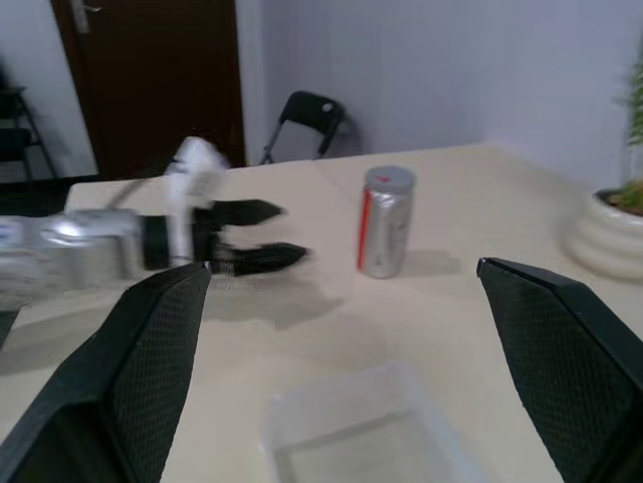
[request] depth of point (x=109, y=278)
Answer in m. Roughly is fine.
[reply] ~0.32 m
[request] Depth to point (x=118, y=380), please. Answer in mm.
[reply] ~57 mm
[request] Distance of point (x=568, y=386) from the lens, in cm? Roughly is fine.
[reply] ~7 cm
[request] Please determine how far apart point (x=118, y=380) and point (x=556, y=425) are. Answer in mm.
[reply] ~75 mm
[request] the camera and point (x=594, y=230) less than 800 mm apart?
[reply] yes
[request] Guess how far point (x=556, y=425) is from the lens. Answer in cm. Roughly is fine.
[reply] ~7 cm
